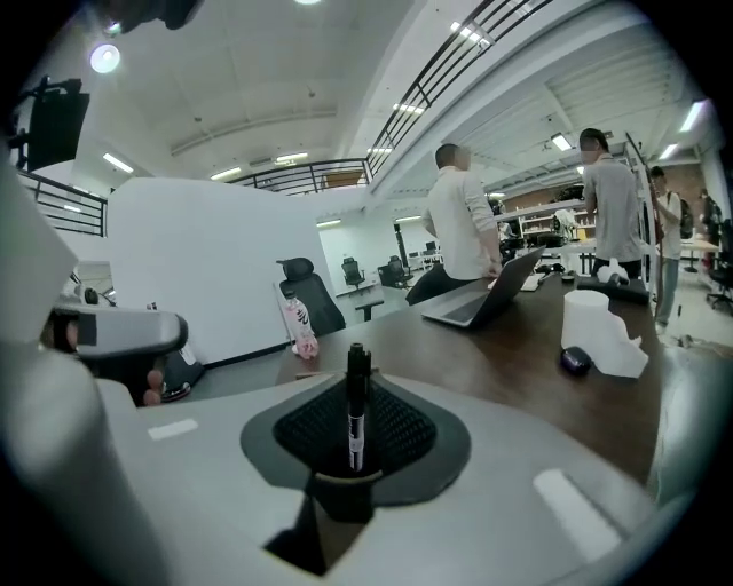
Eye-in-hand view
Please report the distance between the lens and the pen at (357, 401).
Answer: 0.3 ft
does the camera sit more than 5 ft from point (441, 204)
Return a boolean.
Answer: false
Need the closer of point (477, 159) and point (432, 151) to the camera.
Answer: point (432, 151)
